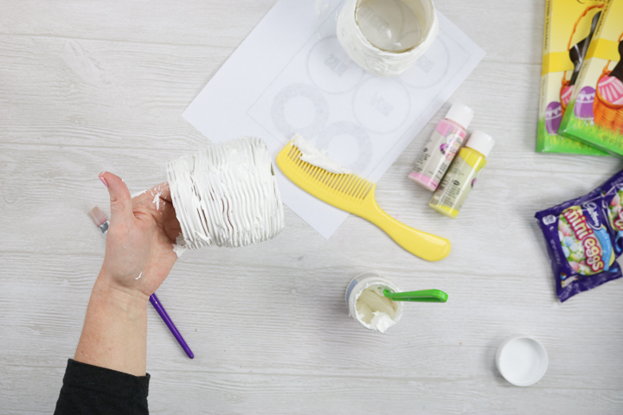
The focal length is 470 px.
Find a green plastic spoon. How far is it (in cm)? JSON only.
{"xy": [418, 296], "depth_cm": 44.4}
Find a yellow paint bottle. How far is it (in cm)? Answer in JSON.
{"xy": [462, 175], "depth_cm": 54.6}
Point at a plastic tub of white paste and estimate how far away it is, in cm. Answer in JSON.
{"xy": [373, 303], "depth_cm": 54.2}
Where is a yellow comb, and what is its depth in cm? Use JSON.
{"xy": [358, 203], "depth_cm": 55.9}
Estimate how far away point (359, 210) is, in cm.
56.0
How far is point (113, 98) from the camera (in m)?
0.553
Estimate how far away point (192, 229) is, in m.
0.415
